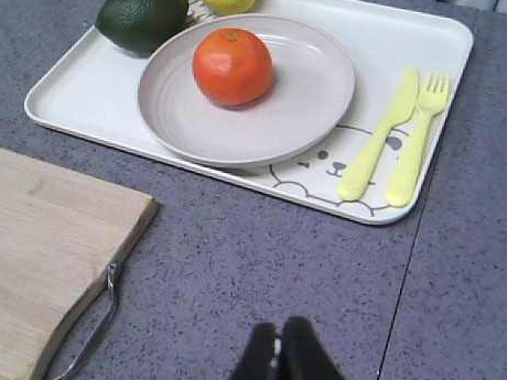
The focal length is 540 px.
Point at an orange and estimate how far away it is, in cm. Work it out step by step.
Pixel: (232, 67)
Endpoints: (195, 79), (270, 54)
Size in pixels = √((270 − 195)² + (79 − 54)²) = 79 px
Actual size ≈ 6.9 cm
Distance = focal length × actual size / size in pixels = 540 × 6.9 / 79 = 47.2 cm
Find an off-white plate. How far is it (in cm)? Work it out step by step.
Pixel: (303, 100)
Endpoints: (138, 90), (353, 90)
Size in pixels = 353 − 138 = 215 px
Actual size ≈ 19.5 cm
Distance = focal length × actual size / size in pixels = 540 × 19.5 / 215 = 49.0 cm
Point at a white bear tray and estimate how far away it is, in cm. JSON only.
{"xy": [413, 50], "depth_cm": 53.9}
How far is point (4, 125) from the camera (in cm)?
52.0
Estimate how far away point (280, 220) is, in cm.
43.5
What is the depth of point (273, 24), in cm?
55.6
